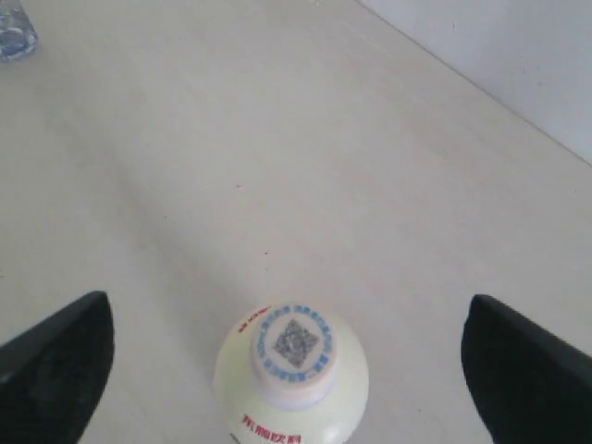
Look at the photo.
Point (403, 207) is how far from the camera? Approx. 43.2 cm.
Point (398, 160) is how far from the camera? Approx. 46.3 cm.
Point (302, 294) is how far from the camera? Approx. 38.3 cm.
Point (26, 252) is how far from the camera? Approx. 40.1 cm.
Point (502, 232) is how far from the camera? Approx. 41.9 cm.
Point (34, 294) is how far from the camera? Approx. 38.1 cm.
